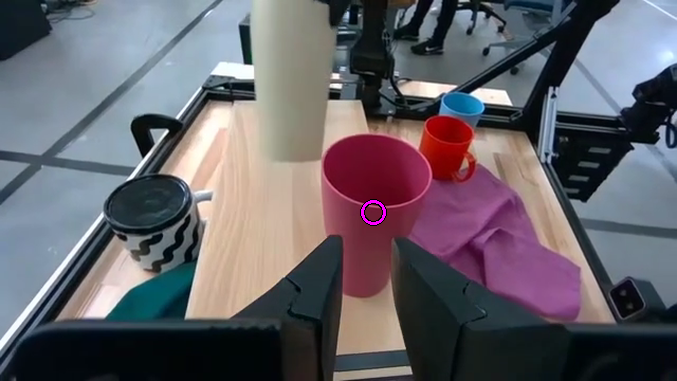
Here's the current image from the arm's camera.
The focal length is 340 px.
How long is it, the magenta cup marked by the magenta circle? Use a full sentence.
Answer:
The maximum extent of the magenta cup marked by the magenta circle is roughly 13.5 cm.
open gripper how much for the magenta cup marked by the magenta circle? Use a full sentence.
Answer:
From the image, the width of the magenta cup marked by the magenta circle is estimated at 6.6 cm.
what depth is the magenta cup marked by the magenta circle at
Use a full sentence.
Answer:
The picture puts the magenta cup marked by the magenta circle at a depth of 21.7 cm.
